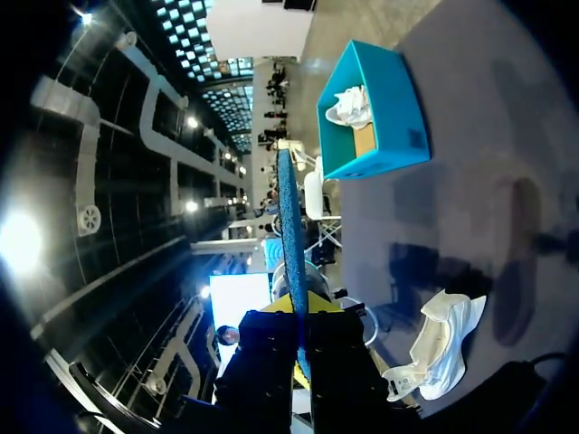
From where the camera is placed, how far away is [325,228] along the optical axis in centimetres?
316.6

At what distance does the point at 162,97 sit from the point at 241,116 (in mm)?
3482

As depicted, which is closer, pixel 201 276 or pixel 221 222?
pixel 201 276

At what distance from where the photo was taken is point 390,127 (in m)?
0.295

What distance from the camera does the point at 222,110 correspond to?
20.555 ft

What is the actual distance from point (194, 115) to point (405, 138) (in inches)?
302.21

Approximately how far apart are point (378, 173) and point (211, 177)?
294.14 inches

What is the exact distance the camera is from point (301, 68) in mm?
4228

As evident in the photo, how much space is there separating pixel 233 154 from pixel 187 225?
3.401 m

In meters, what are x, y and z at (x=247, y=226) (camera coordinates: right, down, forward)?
(-1.957, 0.146, 6.610)

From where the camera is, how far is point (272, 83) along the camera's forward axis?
18.458ft

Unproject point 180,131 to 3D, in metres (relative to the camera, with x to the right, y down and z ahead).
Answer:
(-4.089, -3.052, 4.905)

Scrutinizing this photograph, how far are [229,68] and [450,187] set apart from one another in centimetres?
748.0

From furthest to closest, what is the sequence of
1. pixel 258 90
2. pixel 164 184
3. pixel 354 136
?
pixel 258 90 > pixel 164 184 > pixel 354 136

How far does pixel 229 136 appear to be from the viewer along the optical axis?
6921mm

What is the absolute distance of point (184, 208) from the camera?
5446 millimetres

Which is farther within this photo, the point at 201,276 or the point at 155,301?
the point at 201,276

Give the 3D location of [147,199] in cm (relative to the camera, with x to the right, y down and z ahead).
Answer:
(-416.0, -62.1, 386.7)

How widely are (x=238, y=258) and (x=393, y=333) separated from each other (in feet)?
20.573

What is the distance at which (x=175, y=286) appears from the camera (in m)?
4.615

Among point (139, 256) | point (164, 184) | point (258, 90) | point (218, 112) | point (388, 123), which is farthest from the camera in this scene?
point (218, 112)

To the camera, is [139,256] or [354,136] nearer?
[354,136]

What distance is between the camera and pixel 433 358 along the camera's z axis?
22.9 cm
